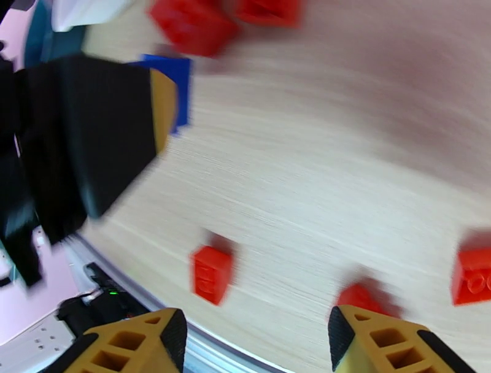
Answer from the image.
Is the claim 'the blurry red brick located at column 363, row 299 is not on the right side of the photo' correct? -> No.
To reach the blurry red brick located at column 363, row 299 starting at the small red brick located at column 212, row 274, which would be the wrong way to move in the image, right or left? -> Left.
